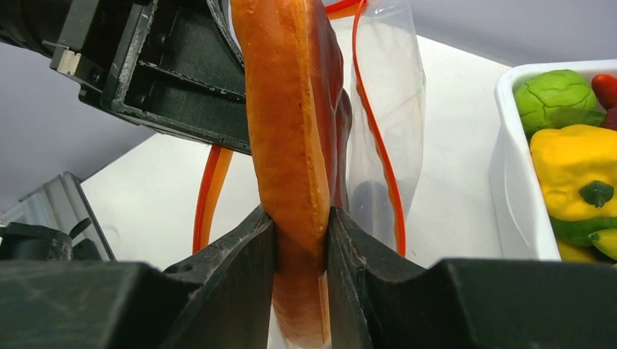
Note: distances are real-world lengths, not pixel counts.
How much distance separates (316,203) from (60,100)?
2.016 ft

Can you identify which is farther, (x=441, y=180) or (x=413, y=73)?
(x=413, y=73)

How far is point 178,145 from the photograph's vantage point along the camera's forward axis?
59.1 cm

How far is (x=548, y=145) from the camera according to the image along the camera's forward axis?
265mm

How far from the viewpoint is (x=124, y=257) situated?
1.530ft

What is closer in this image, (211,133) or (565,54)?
(211,133)

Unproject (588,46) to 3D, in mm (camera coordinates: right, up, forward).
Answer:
(444, 198, 487)

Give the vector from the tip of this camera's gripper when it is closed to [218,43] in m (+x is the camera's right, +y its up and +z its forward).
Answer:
(-0.040, 0.082, 0.004)

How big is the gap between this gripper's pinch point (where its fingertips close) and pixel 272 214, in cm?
3.6

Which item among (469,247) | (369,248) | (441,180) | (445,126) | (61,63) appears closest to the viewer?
(369,248)

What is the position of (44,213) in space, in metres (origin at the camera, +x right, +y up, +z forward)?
(-0.465, -0.072, 0.551)

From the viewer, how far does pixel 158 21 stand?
141 mm

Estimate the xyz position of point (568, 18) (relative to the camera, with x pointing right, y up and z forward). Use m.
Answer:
(0.412, 0.242, 0.487)

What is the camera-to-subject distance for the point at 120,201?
535 millimetres

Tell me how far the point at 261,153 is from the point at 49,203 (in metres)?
0.644

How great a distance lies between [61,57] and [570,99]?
0.385 metres

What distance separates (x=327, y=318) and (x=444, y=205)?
1.109 feet

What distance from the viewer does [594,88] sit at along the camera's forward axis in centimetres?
31.6

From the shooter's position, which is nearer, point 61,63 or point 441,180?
point 61,63

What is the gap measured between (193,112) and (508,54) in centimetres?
63.4

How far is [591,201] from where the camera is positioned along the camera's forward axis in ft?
0.807

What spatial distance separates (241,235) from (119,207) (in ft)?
1.706

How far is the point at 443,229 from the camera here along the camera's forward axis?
1.314 ft

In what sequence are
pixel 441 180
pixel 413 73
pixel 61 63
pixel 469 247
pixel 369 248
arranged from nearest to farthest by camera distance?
pixel 369 248 → pixel 61 63 → pixel 469 247 → pixel 441 180 → pixel 413 73

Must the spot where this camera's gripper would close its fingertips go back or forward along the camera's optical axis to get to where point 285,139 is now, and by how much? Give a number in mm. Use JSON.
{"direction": "back", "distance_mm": 45}

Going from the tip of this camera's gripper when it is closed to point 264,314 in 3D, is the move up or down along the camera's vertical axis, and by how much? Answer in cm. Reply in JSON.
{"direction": "down", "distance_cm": 2.6}

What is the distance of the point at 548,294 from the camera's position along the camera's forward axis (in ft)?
0.103
